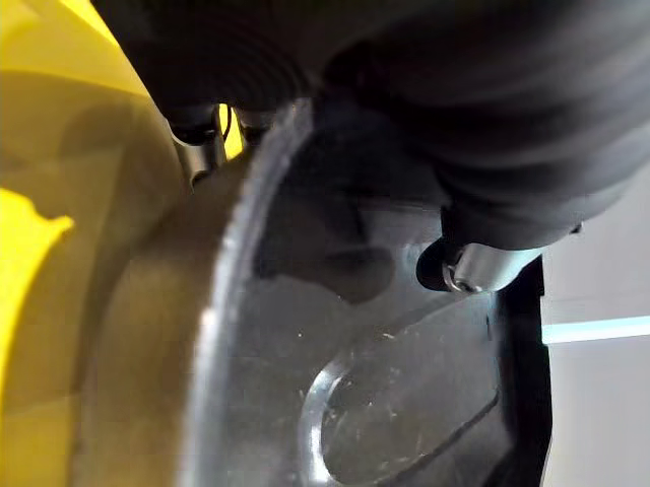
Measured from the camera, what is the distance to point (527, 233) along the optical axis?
0.218 ft

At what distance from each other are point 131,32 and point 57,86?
10.1 centimetres

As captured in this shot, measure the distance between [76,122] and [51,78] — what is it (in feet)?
0.059

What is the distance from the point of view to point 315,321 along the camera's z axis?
105 mm

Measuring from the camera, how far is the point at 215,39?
2.31 inches

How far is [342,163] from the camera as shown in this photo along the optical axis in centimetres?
10.6

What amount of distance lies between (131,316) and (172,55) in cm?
5.7

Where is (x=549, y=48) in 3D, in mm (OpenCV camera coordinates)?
(27, -26, 38)

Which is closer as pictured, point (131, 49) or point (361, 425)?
point (131, 49)

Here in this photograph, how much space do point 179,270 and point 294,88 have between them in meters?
0.046

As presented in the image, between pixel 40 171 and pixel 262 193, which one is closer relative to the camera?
pixel 262 193

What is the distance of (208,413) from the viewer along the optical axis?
51 millimetres

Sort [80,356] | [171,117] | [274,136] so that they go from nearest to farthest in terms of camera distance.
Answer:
1. [274,136]
2. [171,117]
3. [80,356]

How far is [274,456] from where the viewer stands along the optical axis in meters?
0.102

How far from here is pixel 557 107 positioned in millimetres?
44

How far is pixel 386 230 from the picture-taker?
0.112 m

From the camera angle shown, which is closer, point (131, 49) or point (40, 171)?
point (131, 49)

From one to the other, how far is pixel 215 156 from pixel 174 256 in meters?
0.070

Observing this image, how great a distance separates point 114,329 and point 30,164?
4.05 inches

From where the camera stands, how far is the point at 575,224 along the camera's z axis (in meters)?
0.065

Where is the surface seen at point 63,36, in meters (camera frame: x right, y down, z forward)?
(-0.113, -0.091, 0.127)

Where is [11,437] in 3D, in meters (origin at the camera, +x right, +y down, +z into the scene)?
(-0.114, 0.066, 0.107)

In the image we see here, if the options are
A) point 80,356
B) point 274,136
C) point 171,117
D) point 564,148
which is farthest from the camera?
point 80,356
